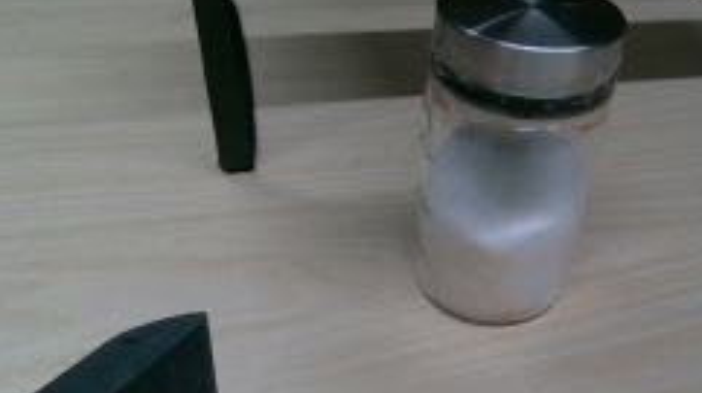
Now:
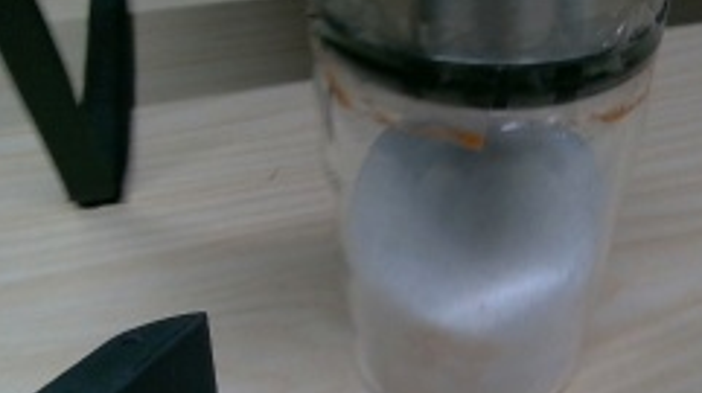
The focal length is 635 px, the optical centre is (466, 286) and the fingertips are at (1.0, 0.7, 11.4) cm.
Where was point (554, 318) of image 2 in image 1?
[549, 249]
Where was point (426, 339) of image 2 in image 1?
[471, 252]
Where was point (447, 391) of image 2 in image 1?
[478, 292]
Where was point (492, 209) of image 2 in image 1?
[516, 177]
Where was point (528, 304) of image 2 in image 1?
[534, 236]
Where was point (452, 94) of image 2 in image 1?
[504, 110]
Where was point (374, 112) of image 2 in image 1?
[463, 116]
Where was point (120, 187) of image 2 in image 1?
[253, 161]
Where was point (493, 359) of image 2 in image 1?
[510, 269]
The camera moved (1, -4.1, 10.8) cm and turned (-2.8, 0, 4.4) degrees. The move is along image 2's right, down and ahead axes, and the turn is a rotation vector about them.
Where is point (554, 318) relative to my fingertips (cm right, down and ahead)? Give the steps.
Same point in image 1: (549, 249)
Lens distortion: small
Without the rotation = (549, 249) rotated by (2.8, 0, -4.4) degrees = (545, 211)
Disparity in y = 211 - 318 = -107 px
Pixels from centre = 211 - 286 = -75 px
Depth = (focal length * move down - pixels from centre * move ahead) / disparity = (635 * (-4.1) - (-75) * 10.8) / (-107) = (-2603.5 - (-810)) / (-107) = -1793.5 / (-107) = 16.8 cm
Right of the camera = (x - centre x) * depth / focal length = (554 - 466) * 16.8 / 635 = 2.3 cm
Down from the camera = (y - centre y) * depth / focal length = (318 - 286) * 16.8 / 635 = 0.8 cm
Offset = (right, down, depth) - fingertips = (2.3, 0.8, 16.8) - (1.0, 0.7, 11.4) = (1.3, 0.1, 5.4) cm
Is that point where the fingertips would close? no
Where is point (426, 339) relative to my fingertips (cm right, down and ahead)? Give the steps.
Same point in image 1: (471, 252)
Lens distortion: small
Without the rotation = (471, 252) rotated by (2.8, 0, -4.4) degrees = (467, 221)
Disparity in y = 221 - 339 = -118 px
Pixels from centre = 221 - 286 = -65 px
Depth = (focal length * move down - pixels from centre * move ahead) / disparity = (635 * (-4.1) - (-65) * 10.8) / (-118) = (-2603.5 - (-702)) / (-118) = -1901.5 / (-118) = 16.1 cm
Right of the camera = (x - centre x) * depth / focal length = (426 - 466) * 16.1 / 635 = -1.0 cm
Down from the camera = (y - centre y) * depth / focal length = (339 - 286) * 16.1 / 635 = 1.3 cm
Offset = (right, down, depth) - fingertips = (-1.0, 1.3, 16.1) - (1.0, 0.7, 11.4) = (-2.0, 0.6, 4.7) cm
Is that point where the fingertips would close? no
